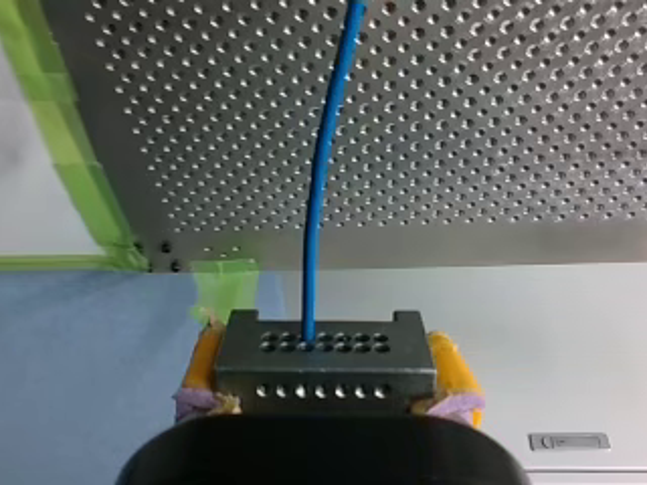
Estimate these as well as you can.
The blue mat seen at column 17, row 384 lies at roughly 80.4 cm from the camera.
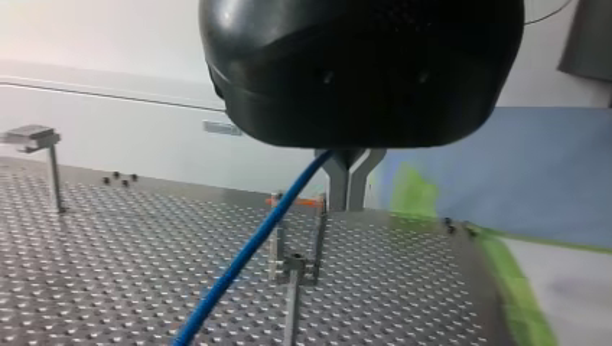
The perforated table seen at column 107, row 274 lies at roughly 45.3 cm from the camera.
